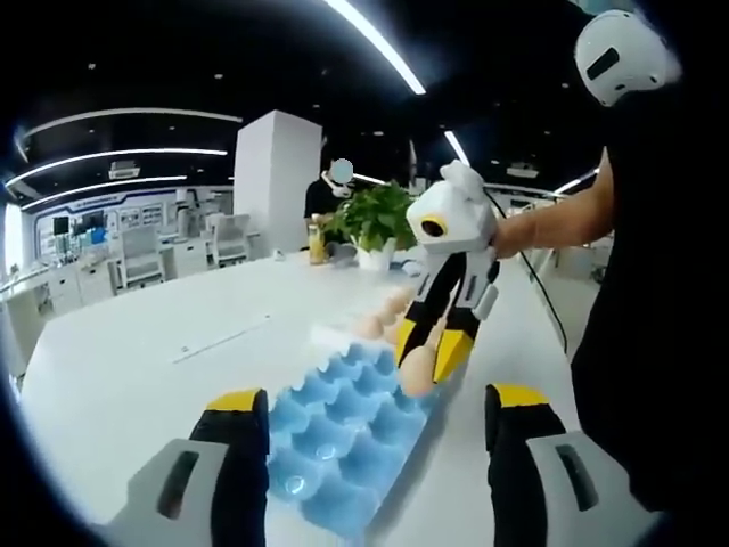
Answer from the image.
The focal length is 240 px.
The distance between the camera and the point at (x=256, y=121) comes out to two hundred eighty-two centimetres.
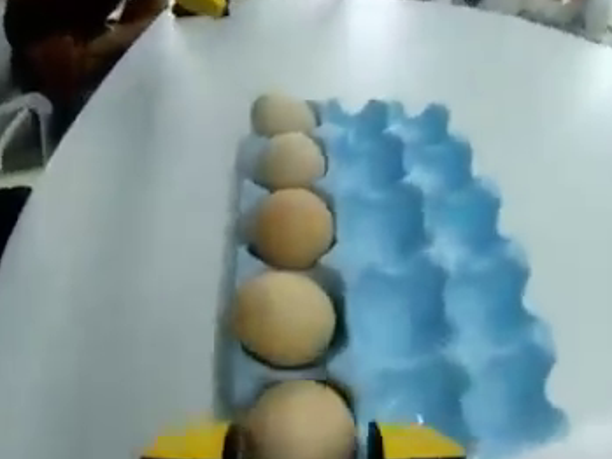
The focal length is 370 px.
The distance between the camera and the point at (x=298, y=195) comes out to seventeen centimetres.
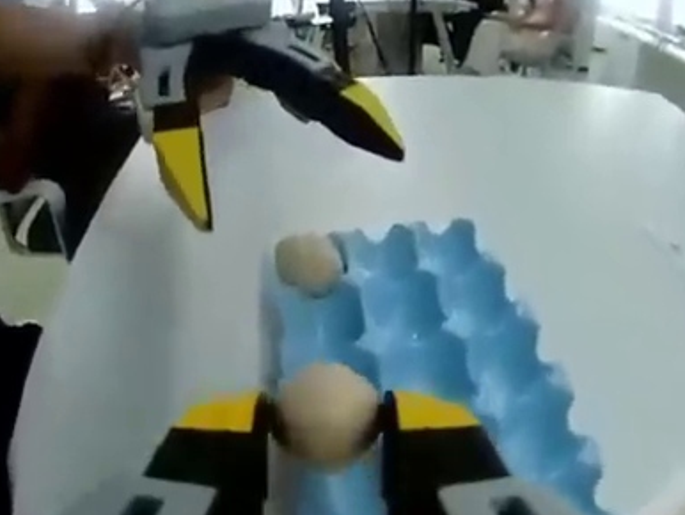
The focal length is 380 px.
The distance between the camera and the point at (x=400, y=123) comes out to forty-six centimetres.
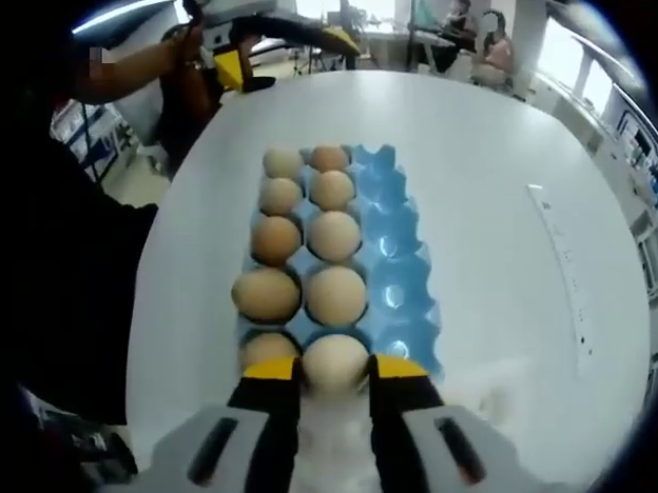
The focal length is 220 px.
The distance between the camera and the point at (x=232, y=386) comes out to fifteen centimetres.
